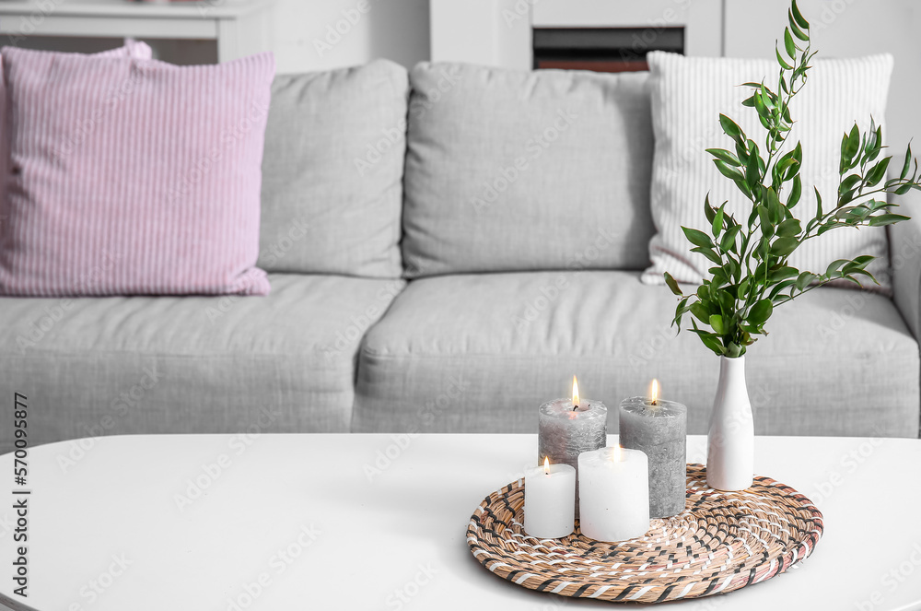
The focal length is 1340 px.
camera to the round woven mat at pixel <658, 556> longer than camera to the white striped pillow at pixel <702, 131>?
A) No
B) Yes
A
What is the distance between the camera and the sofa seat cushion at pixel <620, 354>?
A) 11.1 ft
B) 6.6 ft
B
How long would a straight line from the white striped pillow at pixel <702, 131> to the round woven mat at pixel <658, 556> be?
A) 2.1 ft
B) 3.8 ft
B
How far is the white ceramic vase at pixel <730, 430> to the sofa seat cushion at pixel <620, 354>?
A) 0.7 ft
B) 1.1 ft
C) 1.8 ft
C
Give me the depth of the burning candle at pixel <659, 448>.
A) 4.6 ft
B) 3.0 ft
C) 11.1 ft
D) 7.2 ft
A
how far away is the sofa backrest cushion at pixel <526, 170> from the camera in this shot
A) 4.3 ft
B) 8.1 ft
B
